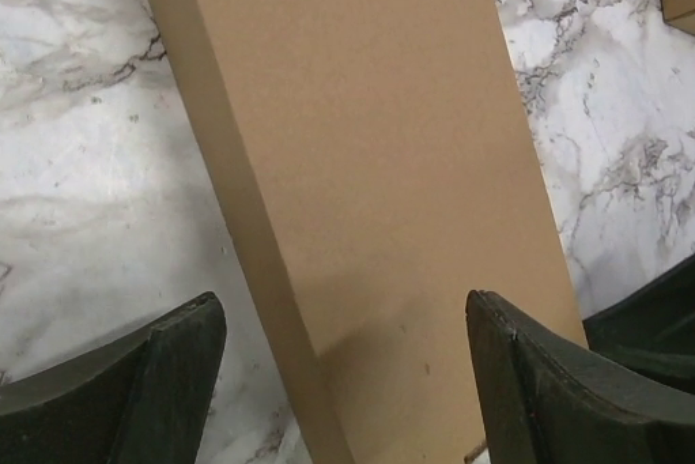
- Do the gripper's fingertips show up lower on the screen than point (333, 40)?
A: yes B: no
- A: yes
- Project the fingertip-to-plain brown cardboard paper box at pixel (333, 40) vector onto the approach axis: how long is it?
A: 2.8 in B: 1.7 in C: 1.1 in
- A: 2.8 in
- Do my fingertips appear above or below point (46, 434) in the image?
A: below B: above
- B: above
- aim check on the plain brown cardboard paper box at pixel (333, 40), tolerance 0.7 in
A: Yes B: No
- B: No
